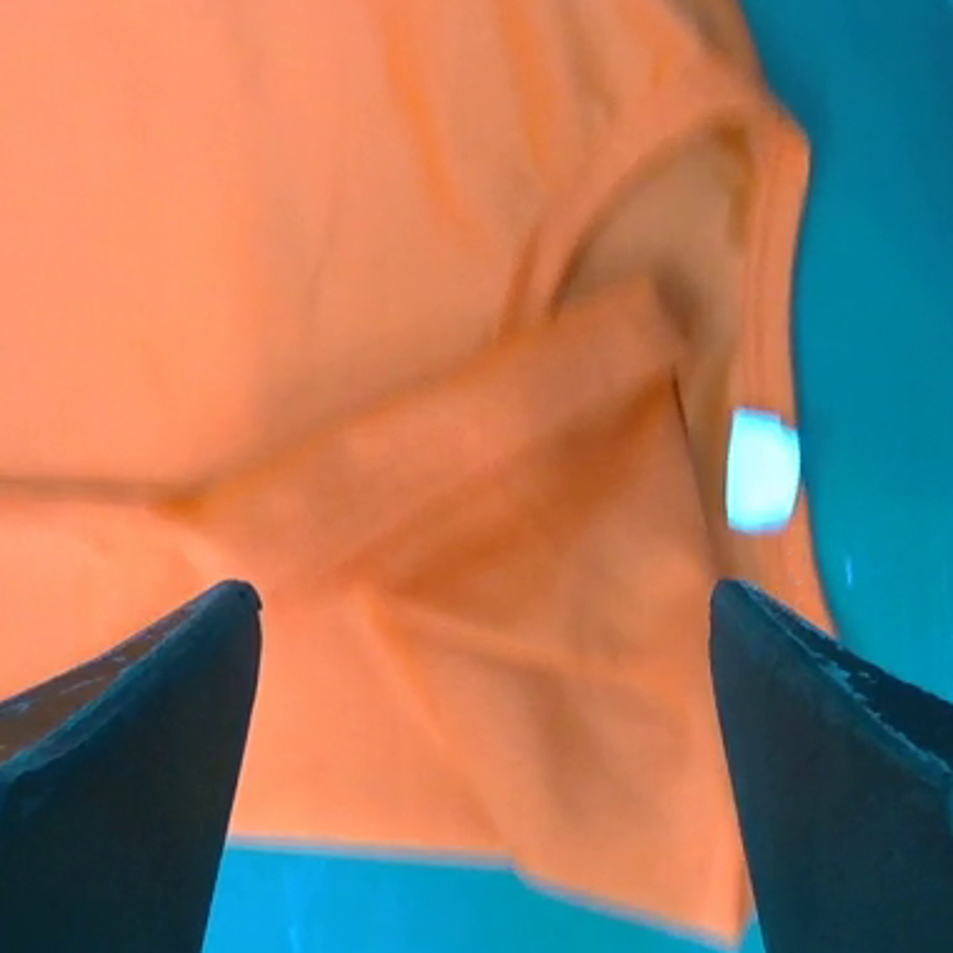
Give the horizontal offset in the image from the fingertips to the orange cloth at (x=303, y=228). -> 5.7 centimeters left to line up with the orange cloth.
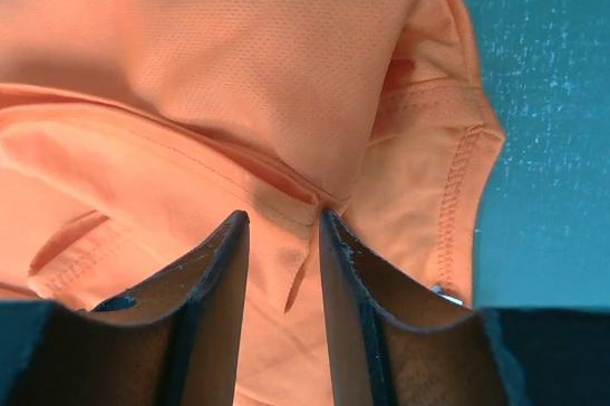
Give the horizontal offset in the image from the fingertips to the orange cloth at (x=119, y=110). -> 5.9 centimeters left to line up with the orange cloth.
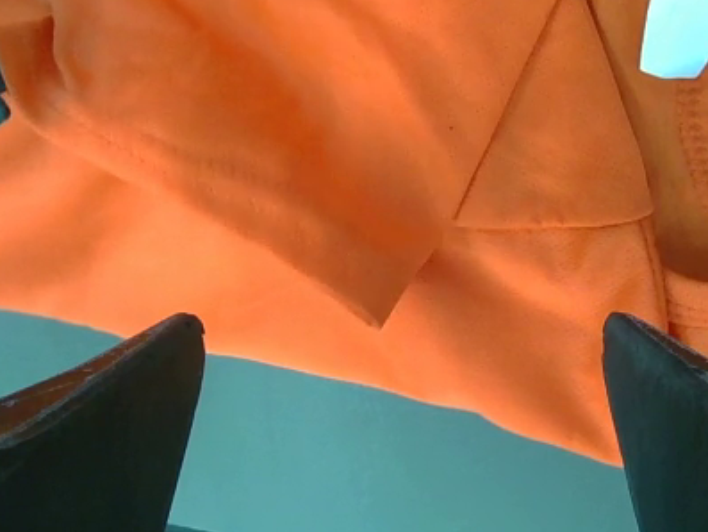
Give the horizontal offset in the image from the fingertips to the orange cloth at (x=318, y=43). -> 2.5 centimeters left to line up with the orange cloth.
